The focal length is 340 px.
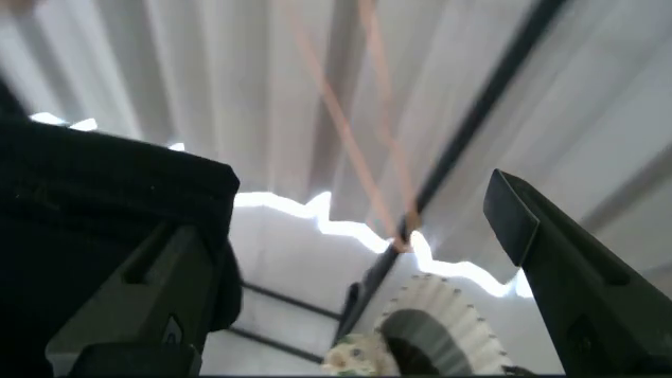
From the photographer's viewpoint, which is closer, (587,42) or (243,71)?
(587,42)

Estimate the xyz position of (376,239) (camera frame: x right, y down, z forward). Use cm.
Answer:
(14.7, 18.3, 123.5)

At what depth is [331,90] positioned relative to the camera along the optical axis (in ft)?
2.893

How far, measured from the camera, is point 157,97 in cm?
112.5

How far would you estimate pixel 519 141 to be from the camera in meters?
0.827

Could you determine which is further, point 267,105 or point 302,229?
point 302,229

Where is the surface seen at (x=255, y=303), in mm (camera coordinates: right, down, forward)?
(-254, 365, 1087)

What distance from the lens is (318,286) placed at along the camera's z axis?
3.770ft

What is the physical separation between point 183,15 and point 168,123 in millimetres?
440

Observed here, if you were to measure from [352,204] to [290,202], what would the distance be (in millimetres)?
244

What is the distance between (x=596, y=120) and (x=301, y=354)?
0.972 m

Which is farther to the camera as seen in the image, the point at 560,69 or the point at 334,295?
the point at 334,295

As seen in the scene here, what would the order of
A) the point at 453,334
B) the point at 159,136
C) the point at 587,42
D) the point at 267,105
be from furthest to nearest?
the point at 159,136 → the point at 267,105 → the point at 453,334 → the point at 587,42

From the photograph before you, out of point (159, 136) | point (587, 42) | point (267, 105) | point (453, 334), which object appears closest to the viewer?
point (587, 42)

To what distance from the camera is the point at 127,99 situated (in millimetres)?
1098

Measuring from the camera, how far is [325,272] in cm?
118.1

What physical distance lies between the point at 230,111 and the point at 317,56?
0.358 meters

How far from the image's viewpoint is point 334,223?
1.244 metres

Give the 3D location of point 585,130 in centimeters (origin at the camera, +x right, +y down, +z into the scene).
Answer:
(55.9, -13.1, 75.9)

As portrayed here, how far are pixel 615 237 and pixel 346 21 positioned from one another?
0.941m

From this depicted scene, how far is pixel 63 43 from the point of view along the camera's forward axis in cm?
104.0

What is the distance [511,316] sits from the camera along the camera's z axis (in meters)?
1.180

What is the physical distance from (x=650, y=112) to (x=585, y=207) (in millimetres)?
294
